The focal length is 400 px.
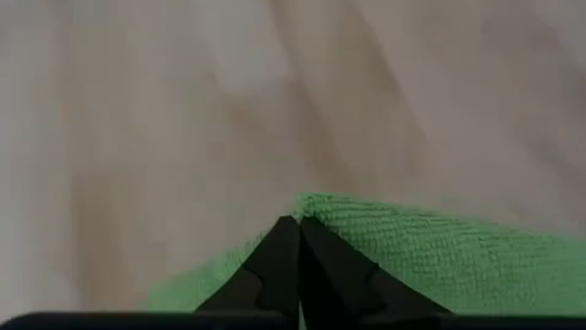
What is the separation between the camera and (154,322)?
3.4 cm

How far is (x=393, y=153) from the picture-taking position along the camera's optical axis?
0.210 m

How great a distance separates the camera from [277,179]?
206mm

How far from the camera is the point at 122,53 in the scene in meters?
0.241

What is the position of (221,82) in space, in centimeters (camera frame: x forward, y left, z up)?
(23.0, 4.2, 4.8)

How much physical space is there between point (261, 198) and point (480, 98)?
0.426 feet

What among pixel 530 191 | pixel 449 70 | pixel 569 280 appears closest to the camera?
pixel 569 280

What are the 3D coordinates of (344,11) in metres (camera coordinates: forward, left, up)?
(0.246, -0.031, 0.094)

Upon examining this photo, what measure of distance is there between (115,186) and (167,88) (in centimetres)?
6.5

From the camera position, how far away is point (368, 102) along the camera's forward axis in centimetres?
22.2

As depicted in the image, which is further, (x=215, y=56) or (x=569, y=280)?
(x=215, y=56)

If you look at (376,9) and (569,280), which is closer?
(569,280)

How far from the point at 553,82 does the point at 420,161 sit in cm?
8.9

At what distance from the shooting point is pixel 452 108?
0.218 metres

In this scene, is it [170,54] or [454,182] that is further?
[170,54]

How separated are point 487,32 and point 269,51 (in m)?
0.127

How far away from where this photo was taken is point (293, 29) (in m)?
0.243

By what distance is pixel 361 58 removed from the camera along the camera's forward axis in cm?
23.3

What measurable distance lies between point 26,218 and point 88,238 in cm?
3.9

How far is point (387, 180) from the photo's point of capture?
0.670ft

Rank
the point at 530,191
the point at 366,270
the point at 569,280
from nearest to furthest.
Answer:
the point at 366,270 → the point at 569,280 → the point at 530,191

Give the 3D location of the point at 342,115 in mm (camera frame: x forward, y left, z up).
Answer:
(219, -27, 27)

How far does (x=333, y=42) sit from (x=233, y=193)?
10.9 cm
